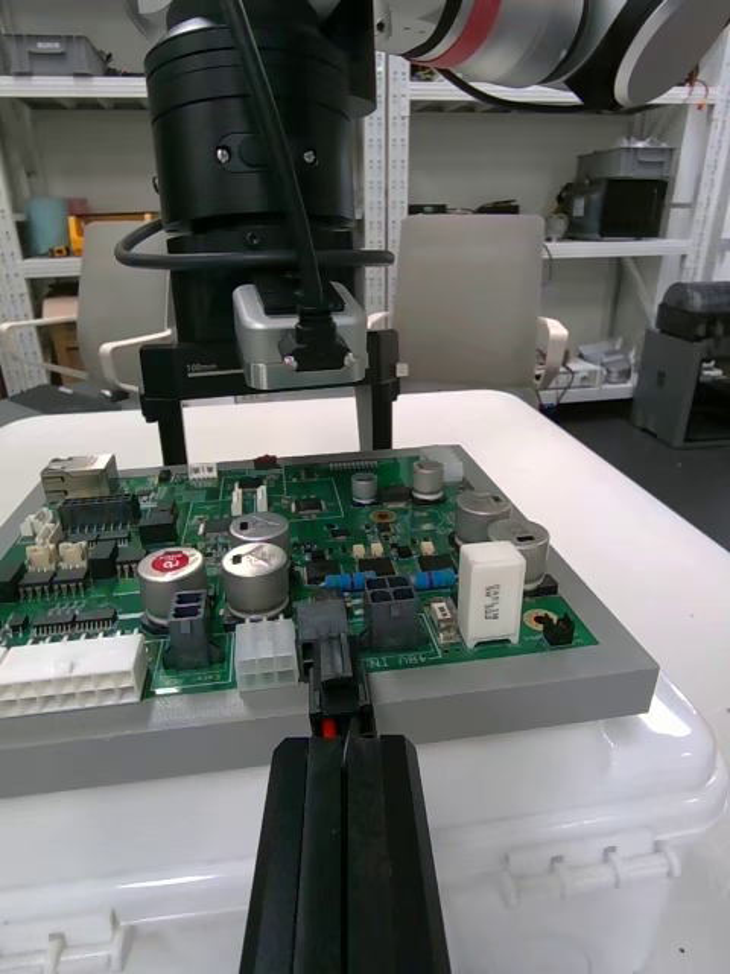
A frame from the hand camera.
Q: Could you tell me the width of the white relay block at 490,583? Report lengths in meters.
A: Around 0.015 meters.
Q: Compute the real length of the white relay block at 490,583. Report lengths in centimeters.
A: Around 2.5 centimeters.
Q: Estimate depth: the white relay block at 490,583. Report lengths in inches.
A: Around 5.7 inches.
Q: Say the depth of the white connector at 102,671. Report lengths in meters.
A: Around 0.135 meters.
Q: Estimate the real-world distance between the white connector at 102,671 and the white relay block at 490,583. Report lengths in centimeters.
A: Around 9.3 centimeters.
